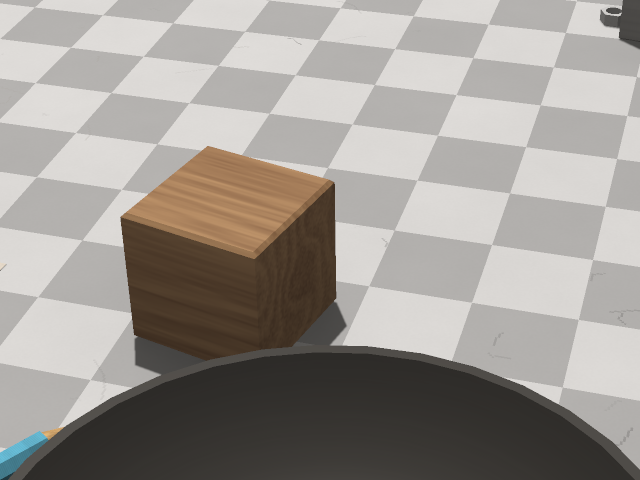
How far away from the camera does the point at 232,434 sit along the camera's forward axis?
34.9cm

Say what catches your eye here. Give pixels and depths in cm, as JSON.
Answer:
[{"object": "cube", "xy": [230, 256], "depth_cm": 37.5}]

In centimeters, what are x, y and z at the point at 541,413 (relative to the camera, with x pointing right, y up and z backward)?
(5.3, -4.1, -33.3)

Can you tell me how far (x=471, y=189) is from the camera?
0.479 metres

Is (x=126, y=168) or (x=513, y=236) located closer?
(x=513, y=236)

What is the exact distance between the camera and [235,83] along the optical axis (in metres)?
0.546

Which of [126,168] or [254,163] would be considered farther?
[126,168]

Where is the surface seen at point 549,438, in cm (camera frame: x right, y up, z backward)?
(5.5, -4.7, -33.2)

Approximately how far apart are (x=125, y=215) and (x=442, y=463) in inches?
4.48

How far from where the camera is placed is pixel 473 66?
0.555m

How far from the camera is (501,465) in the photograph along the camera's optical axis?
1.109 feet

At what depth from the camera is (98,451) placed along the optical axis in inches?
13.10

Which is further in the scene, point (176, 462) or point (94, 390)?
point (94, 390)

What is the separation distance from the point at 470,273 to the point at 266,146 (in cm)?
10.5

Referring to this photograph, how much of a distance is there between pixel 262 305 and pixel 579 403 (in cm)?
9.2

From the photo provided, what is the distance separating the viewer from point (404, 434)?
349 millimetres

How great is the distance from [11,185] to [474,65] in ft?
0.623

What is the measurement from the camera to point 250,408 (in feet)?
1.149
